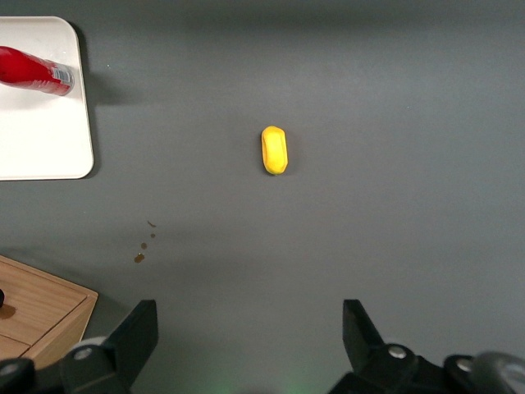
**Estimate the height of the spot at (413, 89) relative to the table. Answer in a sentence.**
Relative to the table, the height of the spot at (413, 89) is 0.0 centimetres.

